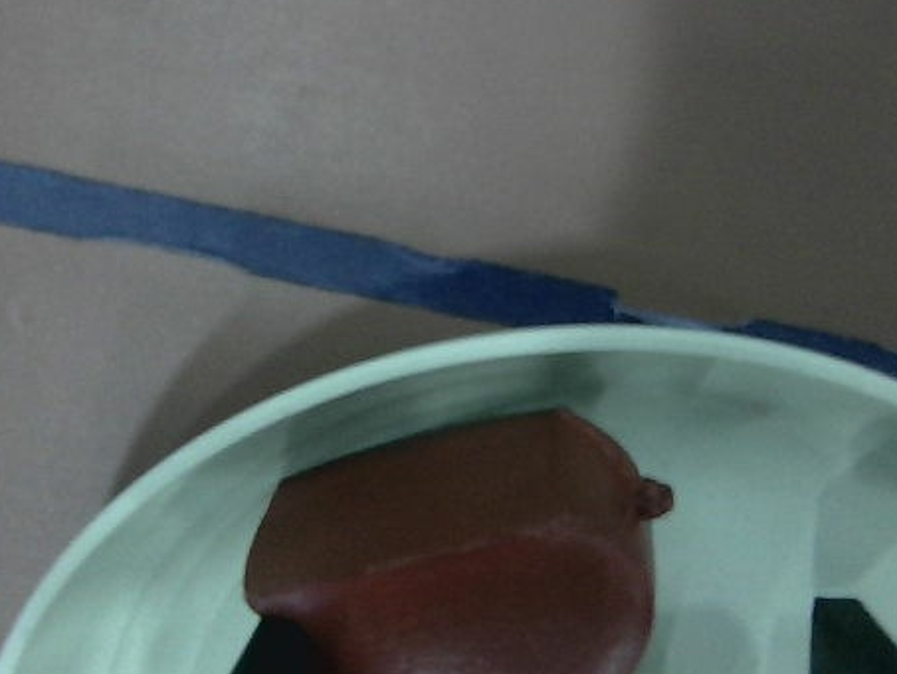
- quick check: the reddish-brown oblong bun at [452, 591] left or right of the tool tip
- I'd say left.
